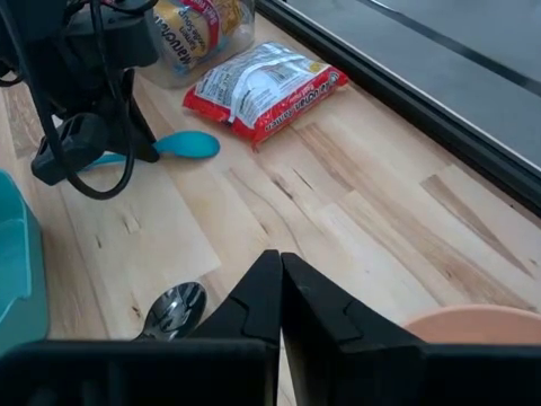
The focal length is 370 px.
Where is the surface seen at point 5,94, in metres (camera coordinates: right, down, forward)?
(-0.344, -0.141, 0.449)

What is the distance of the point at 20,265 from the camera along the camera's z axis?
29.1 cm

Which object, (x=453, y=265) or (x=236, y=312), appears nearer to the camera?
(x=236, y=312)

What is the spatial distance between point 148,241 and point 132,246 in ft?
0.045

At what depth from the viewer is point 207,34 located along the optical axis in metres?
0.408

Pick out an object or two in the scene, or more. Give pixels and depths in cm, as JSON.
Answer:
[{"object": "metal spoon", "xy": [168, 305], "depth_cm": 24.9}, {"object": "orange bowl", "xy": [490, 328], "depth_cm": 18.5}, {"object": "teal spoon", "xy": [173, 146], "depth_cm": 35.1}]

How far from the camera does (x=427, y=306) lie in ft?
0.848

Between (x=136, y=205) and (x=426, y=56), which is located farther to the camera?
(x=426, y=56)

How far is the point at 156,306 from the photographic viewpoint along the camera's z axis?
254 mm

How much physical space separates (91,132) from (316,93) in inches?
8.79

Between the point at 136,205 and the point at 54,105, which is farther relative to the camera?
the point at 136,205

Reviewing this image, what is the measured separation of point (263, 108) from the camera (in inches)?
13.47

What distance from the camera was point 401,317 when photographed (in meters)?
0.255

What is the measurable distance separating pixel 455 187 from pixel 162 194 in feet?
0.838

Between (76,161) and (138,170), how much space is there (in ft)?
0.380

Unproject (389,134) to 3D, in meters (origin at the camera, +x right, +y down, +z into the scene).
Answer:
(0.113, -0.065, 0.360)

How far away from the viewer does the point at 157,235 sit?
306 millimetres

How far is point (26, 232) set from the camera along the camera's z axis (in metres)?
0.267
